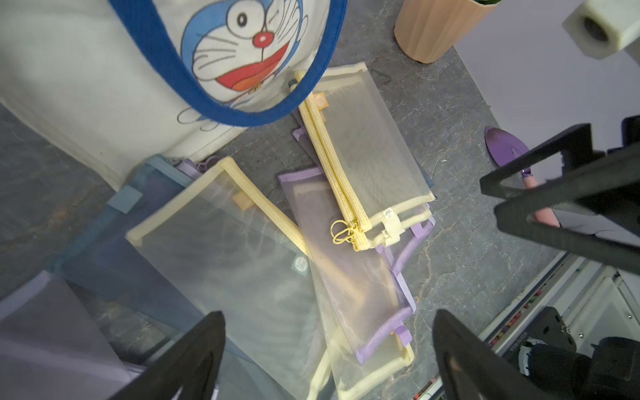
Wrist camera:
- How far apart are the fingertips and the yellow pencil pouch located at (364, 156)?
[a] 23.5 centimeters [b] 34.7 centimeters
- [a] 23.5 centimeters
